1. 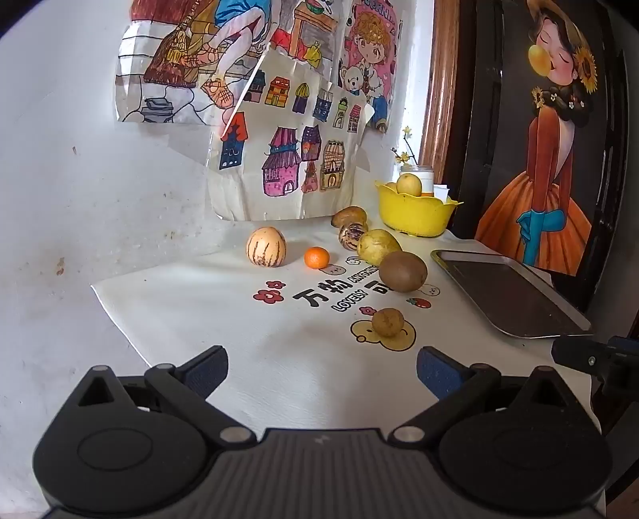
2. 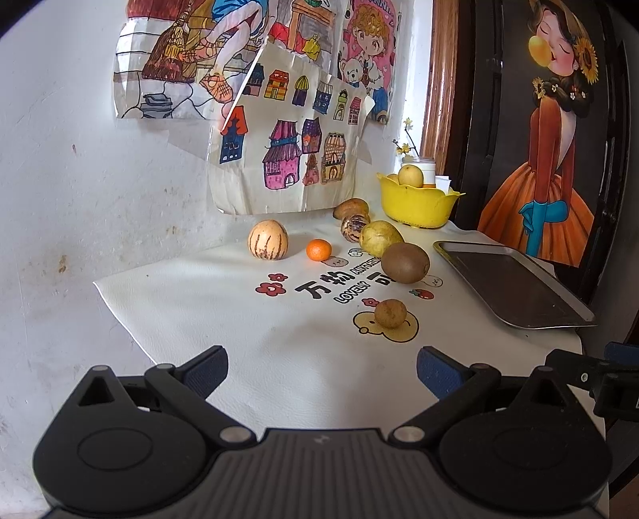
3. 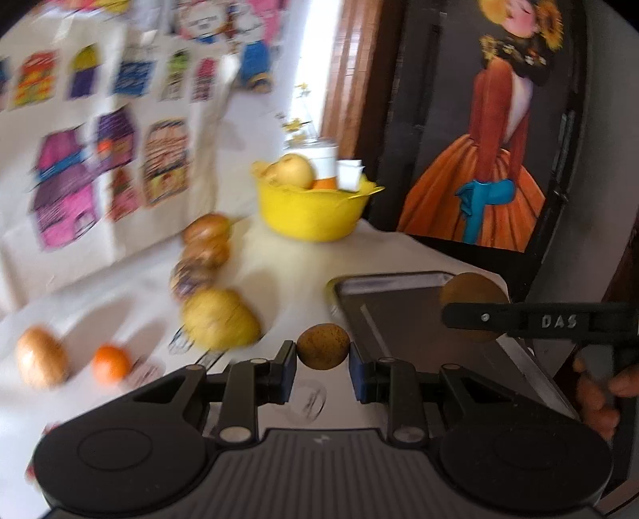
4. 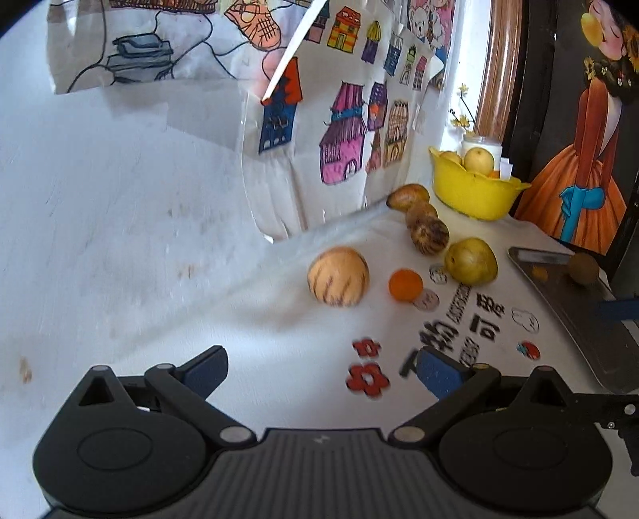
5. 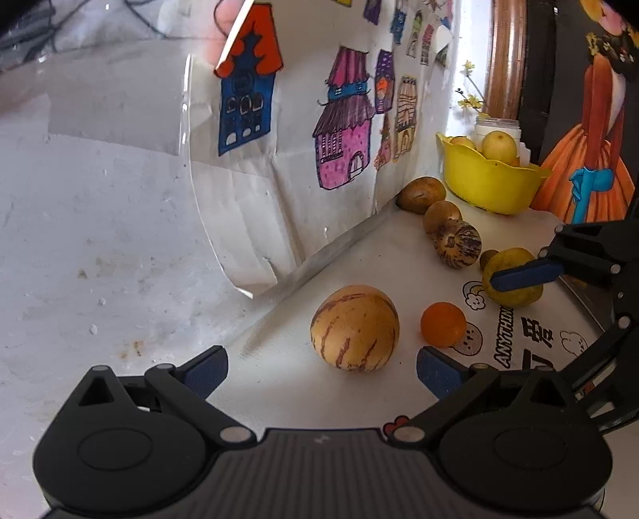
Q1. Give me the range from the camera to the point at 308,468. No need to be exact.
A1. About 5cm

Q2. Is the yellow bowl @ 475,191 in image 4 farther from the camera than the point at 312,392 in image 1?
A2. Yes

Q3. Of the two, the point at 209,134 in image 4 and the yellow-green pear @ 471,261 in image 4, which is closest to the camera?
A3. The point at 209,134 in image 4

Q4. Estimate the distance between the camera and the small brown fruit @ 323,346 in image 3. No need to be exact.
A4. About 15cm

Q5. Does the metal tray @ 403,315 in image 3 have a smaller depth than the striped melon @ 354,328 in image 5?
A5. No

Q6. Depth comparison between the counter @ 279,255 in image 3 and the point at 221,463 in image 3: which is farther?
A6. The counter @ 279,255 in image 3

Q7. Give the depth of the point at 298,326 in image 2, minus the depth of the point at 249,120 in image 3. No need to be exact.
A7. -17cm

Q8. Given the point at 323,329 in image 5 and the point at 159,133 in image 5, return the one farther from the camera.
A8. The point at 323,329 in image 5

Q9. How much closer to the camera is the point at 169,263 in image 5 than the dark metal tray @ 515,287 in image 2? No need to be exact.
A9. 26cm

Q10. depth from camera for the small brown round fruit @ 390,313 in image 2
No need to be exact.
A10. About 26cm

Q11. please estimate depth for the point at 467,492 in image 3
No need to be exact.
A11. About 4cm

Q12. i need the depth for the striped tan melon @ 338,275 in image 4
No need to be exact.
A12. About 23cm

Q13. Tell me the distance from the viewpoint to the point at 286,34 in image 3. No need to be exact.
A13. About 40cm

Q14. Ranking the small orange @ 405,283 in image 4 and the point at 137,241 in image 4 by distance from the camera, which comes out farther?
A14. The small orange @ 405,283 in image 4

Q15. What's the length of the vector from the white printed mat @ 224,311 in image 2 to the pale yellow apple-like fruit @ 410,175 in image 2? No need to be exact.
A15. About 47cm

